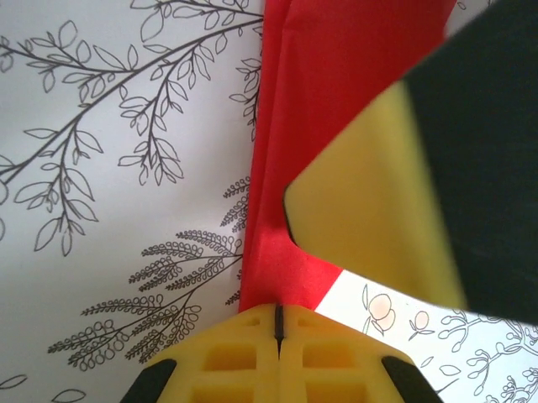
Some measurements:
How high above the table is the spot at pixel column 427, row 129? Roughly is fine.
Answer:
0.05m
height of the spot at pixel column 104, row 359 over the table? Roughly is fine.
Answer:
0.00m
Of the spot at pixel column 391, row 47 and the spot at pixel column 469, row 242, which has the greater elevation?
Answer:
The spot at pixel column 469, row 242
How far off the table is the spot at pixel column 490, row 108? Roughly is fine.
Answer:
0.06m
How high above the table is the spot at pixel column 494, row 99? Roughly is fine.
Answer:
0.06m
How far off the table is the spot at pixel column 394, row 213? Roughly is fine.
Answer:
0.05m
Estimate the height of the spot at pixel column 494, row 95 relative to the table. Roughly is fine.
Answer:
0.06m
